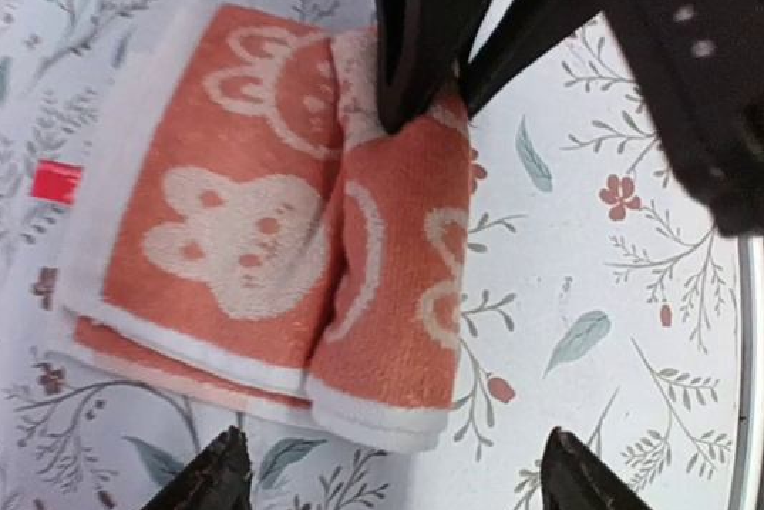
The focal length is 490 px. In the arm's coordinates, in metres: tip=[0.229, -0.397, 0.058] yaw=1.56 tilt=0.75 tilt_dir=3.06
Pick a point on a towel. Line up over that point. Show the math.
Towel: at (265, 248)
Going straight down, the gripper lands at: (394, 446)
Offset right in the picture ≈ -0.039 m
Offset up in the picture ≈ 0.055 m
Picture right, in the arm's axes = (cos(yaw), sin(yaw)) = (cos(1.56), sin(1.56)) = (0.011, 1.000)
Picture up, in the arm's axes = (-sin(yaw), cos(yaw)) = (-1.000, 0.011)
Move = offset right * picture right + offset up * picture up = -0.039 * (0.011, 1.000) + 0.055 * (-1.000, 0.011) = (-0.055, -0.038) m
Goal = tip + move = (0.229, -0.397) + (-0.055, -0.038) = (0.174, -0.435) m
Length of the move = sqrt((-0.055)^2 + (-0.038)^2) = 0.067 m
Lined up before the move (within 0.02 m)? 0.067 >= 0.02, so no
